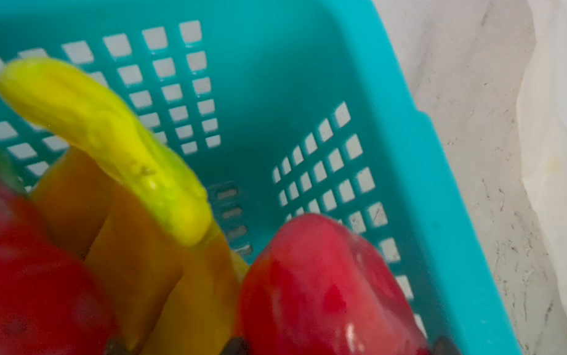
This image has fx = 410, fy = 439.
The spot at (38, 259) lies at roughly 10.8 centimeters from the camera.
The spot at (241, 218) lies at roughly 20.9 centimeters from the camera.
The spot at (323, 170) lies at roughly 17.3 centimeters from the camera.
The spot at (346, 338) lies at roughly 8.2 centimeters from the camera.
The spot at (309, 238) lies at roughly 9.6 centimeters from the camera.
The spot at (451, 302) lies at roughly 10.7 centimeters from the camera.
